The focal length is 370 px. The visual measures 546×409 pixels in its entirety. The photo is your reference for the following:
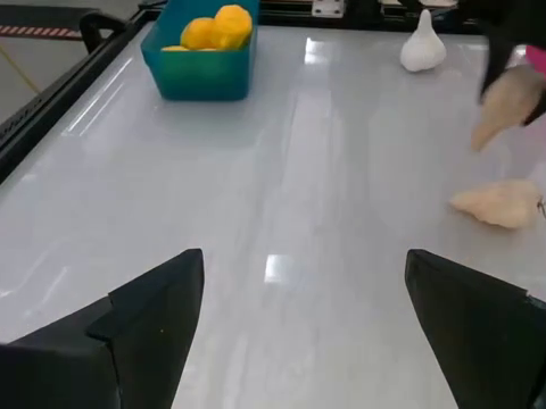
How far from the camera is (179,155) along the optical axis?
0.396m

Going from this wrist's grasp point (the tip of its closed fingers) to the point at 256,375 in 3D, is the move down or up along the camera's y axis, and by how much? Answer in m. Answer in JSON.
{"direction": "down", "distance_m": 0.093}

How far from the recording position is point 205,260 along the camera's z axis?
304 mm

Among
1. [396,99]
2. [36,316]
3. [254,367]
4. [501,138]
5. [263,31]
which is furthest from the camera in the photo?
[263,31]

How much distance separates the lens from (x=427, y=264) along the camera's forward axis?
9.5 centimetres

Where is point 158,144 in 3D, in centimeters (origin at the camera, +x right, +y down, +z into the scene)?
(-12.6, -6.6, 40.7)

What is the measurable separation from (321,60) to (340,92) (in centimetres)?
8.7

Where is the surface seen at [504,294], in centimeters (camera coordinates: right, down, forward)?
(4.7, 1.8, 7.4)

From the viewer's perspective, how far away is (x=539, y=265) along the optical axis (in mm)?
294

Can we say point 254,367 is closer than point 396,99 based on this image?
Yes

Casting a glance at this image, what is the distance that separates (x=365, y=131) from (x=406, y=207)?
118 mm

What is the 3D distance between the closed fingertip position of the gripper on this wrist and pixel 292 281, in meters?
0.184

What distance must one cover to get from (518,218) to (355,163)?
15.2 centimetres

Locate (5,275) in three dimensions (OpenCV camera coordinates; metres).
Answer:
(-0.219, 0.058, 0.298)

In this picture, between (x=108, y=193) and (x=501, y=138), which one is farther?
(x=501, y=138)

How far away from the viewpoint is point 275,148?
40.0cm

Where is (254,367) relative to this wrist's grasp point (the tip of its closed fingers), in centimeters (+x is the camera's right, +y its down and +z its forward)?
(-2.3, 8.9, 13.5)

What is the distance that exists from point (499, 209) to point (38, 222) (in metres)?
0.402

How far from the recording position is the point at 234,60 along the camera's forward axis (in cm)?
41.6

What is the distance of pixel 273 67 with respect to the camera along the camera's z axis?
0.519m

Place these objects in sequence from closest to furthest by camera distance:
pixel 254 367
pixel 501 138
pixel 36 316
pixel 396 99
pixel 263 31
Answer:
1. pixel 254 367
2. pixel 36 316
3. pixel 501 138
4. pixel 396 99
5. pixel 263 31

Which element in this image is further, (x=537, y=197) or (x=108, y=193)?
(x=108, y=193)

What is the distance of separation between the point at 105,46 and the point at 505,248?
1.882 ft

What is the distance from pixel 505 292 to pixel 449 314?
1.4 centimetres

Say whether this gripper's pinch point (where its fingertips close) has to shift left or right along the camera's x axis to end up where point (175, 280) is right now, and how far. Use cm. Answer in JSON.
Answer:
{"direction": "left", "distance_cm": 3.3}

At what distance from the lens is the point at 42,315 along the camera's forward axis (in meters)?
0.273

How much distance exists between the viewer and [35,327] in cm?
26.7
